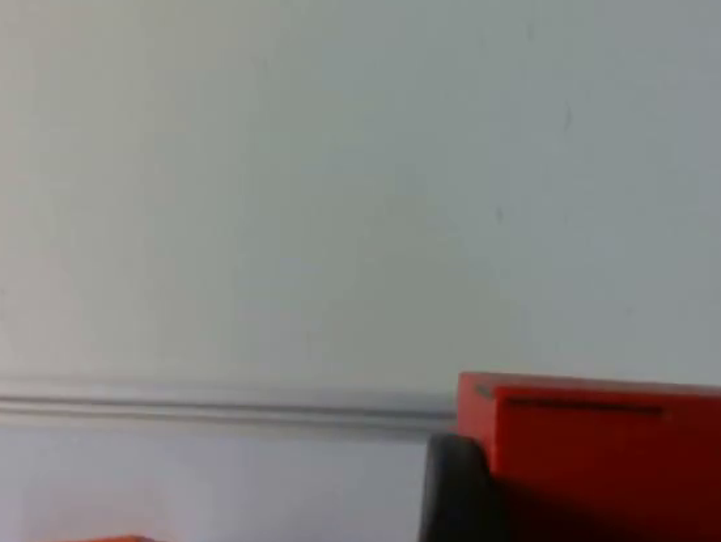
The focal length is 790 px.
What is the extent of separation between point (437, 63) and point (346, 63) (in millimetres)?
39

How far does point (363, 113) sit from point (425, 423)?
0.132m

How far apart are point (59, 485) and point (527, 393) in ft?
0.801

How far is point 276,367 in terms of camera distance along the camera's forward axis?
0.306 metres

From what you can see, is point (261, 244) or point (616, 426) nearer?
point (616, 426)

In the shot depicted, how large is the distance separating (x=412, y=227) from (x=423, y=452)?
89 millimetres

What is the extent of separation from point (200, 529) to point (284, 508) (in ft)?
0.103

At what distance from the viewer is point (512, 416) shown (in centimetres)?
10.5

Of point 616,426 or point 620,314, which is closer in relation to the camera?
point 616,426

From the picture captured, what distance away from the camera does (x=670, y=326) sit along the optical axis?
11.80 inches

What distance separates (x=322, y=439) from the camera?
11.60 inches

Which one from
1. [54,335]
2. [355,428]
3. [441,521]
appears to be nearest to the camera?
[441,521]

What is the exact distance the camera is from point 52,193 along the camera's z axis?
0.339 m

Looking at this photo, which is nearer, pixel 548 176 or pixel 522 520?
pixel 522 520

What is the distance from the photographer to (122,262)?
0.327 metres

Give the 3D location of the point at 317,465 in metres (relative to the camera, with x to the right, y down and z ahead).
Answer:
(-0.016, 0.071, 0.292)

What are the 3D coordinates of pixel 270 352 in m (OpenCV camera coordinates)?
(-0.035, 0.032, 0.309)

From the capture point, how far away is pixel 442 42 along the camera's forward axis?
13.42 inches

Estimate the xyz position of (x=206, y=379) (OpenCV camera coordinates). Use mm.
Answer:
(-60, 42, 306)

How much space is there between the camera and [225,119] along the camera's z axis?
0.341 m

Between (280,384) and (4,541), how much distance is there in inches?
4.58

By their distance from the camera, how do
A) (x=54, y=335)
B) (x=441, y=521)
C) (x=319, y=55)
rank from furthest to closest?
(x=319, y=55) → (x=54, y=335) → (x=441, y=521)

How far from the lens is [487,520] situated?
92 millimetres
